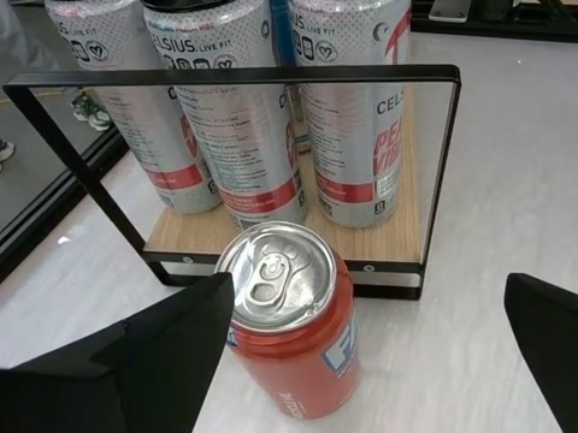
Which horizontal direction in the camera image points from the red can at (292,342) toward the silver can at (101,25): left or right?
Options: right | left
left
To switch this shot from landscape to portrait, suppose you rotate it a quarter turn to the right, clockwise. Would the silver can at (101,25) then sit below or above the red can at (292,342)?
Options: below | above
above
